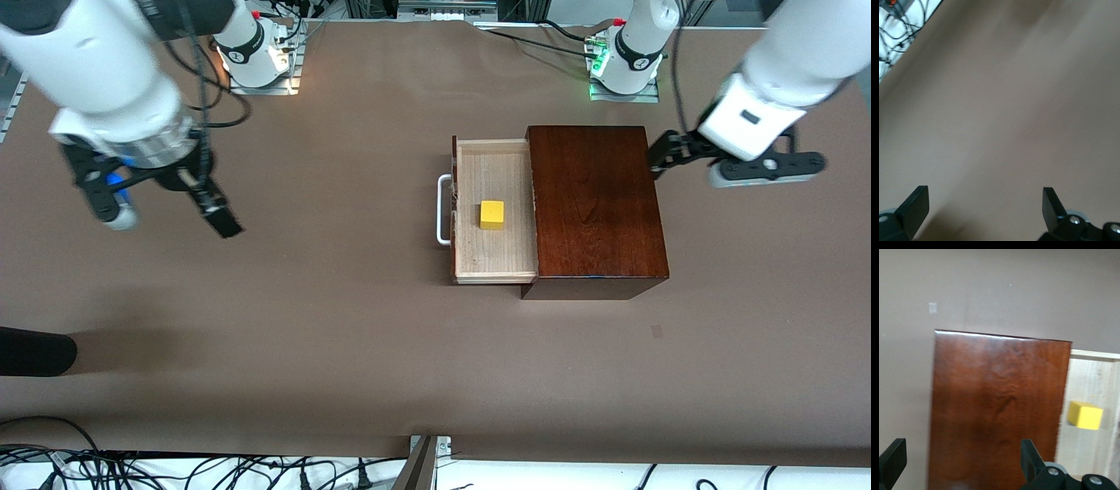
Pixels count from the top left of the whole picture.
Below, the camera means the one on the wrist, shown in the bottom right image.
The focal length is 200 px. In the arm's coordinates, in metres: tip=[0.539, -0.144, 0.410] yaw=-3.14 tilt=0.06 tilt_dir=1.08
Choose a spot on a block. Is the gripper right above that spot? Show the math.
Block: pixel (1085, 415)
Spot straight below the gripper: (973, 388)
Offset right in the picture ≈ 0.239 m
Offset up in the picture ≈ -0.072 m
Picture right, in the arm's axes = (cos(yaw), sin(yaw)) = (cos(-3.14), sin(-3.14)) = (-1.000, -0.002)
Picture up, in the arm's axes = (-sin(yaw), cos(yaw)) = (0.002, -1.000)
Move = offset right × picture right + offset up × picture up = 0.239 × (-1.000, -0.002) + (-0.072) × (0.002, -1.000) = (-0.239, 0.072) m
New position = tip + move = (0.539, -0.144) + (-0.239, 0.072) = (0.300, -0.072) m
Length of the move = √((-0.239)² + 0.072²) = 0.250 m
Lined up (within 0.02 m)? 0.250 ≥ 0.02, so no
